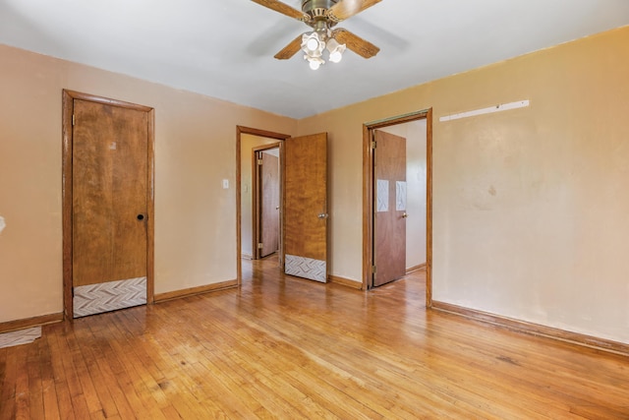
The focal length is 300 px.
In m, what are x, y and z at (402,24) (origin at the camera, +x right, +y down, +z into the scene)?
(0.63, -1.33, 2.17)

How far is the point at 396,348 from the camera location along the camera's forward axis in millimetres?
2283

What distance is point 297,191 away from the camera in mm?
4469

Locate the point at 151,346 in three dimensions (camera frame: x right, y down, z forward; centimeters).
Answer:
(-124, 104, 231)

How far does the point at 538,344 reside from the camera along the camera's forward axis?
2359mm

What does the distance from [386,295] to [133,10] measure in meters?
3.51

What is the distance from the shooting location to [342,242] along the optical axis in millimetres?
4141

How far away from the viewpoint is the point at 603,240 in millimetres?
2301

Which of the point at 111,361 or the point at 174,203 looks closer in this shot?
the point at 111,361

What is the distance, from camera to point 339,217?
4.18m

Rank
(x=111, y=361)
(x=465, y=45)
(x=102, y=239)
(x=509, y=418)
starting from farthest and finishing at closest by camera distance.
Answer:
(x=102, y=239), (x=465, y=45), (x=111, y=361), (x=509, y=418)

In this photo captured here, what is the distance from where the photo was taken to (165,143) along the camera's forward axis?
11.1 feet

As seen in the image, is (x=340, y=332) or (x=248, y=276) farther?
(x=248, y=276)

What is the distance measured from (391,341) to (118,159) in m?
3.11

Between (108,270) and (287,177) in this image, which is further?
(287,177)

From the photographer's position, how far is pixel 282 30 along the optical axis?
2.24 metres

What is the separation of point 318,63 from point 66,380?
2.54 metres

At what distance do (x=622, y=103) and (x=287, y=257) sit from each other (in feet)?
12.7

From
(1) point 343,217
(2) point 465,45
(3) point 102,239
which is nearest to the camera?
(2) point 465,45

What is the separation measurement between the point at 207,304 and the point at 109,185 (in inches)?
61.9

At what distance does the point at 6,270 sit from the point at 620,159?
493cm

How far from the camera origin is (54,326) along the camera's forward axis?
2.67m

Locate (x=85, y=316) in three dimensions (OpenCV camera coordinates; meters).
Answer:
(-2.20, 1.02, 2.91)
